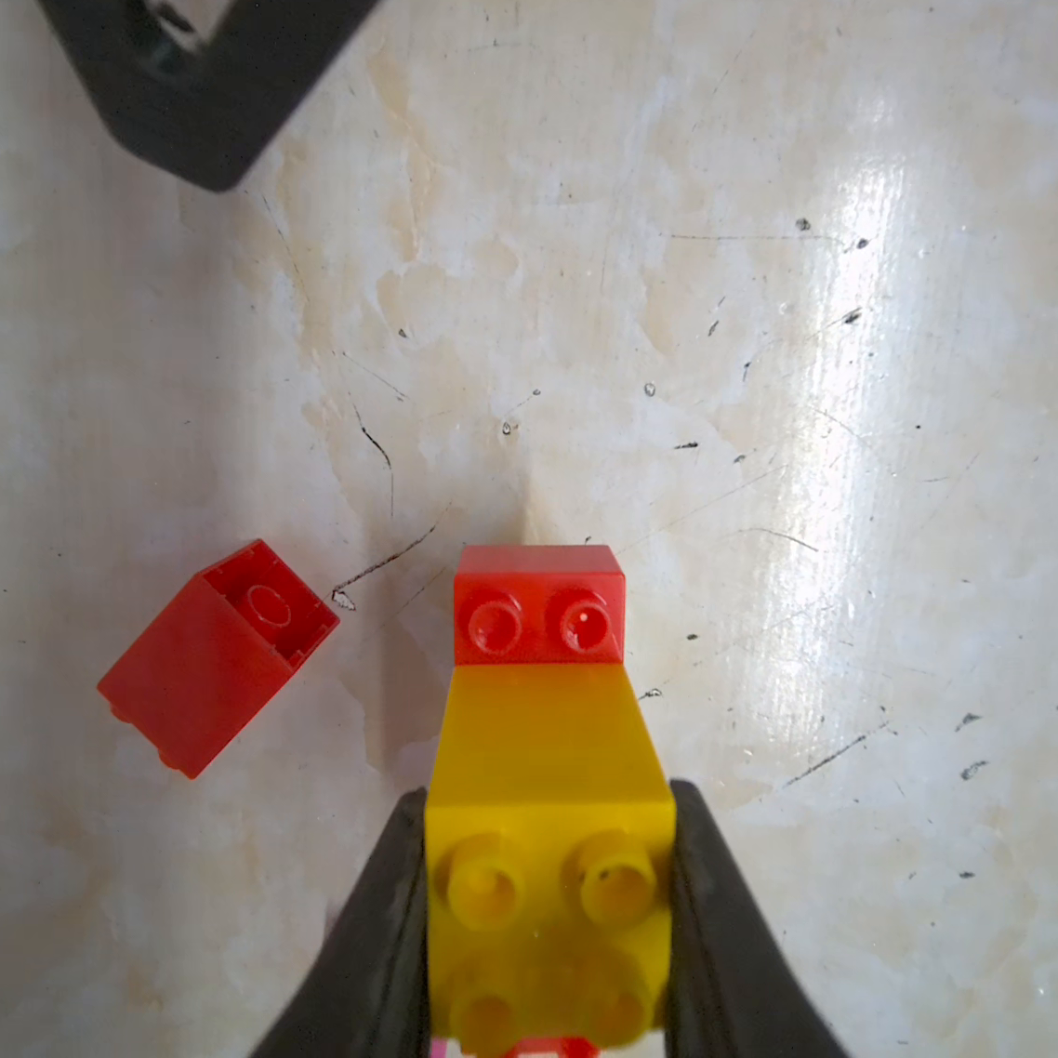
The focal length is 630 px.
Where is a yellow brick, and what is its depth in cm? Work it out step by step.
Pixel: (550, 815)
Endpoints: (427, 861), (669, 858)
Span in pixels = √((669 − 427)² + (861 − 858)²) = 242 px
Real span ≈ 3.0 cm
Depth = focal length × real span ÷ span in pixels = 630 × 3.0 ÷ 242 = 7.8 cm
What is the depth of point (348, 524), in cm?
17.4
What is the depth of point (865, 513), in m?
0.169
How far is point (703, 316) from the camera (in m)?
0.163
